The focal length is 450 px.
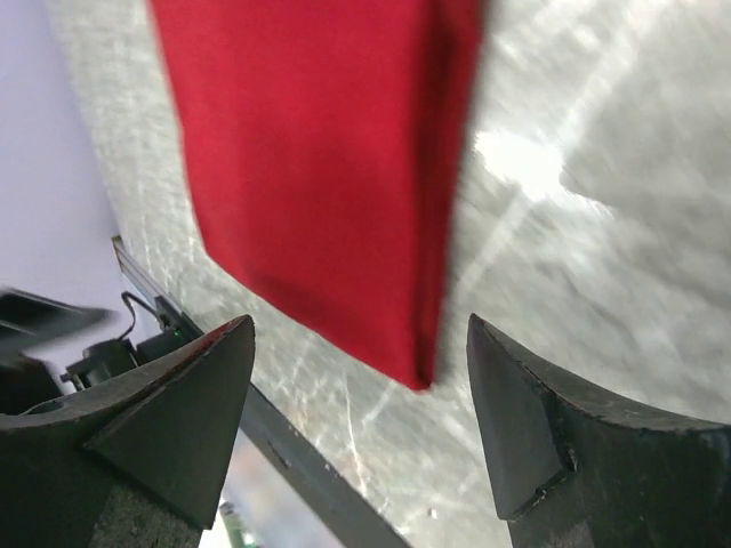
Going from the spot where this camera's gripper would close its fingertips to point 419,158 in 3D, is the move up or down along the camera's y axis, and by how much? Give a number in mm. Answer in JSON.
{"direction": "up", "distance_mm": 65}

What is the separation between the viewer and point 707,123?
0.424 ft

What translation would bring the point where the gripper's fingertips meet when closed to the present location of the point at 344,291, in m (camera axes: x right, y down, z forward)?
(-0.012, -0.007, 0.116)

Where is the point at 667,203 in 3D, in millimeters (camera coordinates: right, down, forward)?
(95, -22, 144)

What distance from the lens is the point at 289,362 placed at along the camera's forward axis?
42.0 cm

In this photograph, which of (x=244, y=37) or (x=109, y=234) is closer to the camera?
(x=244, y=37)

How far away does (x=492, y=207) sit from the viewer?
0.194 metres

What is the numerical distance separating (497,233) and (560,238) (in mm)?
29

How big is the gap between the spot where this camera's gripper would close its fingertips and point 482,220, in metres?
0.085

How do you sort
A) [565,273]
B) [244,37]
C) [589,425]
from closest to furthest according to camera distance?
[589,425], [565,273], [244,37]

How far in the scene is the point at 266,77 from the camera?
0.780ft

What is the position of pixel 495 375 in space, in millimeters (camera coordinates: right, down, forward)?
(30, 26, 113)

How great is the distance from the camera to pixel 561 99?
0.513 ft

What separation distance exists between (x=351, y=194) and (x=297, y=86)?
60 millimetres

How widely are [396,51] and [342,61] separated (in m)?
0.035

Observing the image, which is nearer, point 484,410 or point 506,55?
point 484,410

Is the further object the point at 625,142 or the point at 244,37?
the point at 244,37

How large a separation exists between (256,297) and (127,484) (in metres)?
0.354

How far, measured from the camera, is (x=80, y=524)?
67 mm

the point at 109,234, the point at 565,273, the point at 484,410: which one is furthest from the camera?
the point at 109,234

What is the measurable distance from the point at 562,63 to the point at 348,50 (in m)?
0.087

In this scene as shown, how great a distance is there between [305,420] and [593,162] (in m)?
0.375

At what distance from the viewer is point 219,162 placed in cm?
30.9

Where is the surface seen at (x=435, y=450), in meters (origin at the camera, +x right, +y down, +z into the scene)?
(0.040, 0.118, 0.295)

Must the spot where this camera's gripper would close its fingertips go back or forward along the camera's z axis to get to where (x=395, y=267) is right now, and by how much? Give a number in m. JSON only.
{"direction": "forward", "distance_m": 0.072}

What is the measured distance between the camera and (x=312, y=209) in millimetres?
253

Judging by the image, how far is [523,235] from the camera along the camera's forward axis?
0.188m
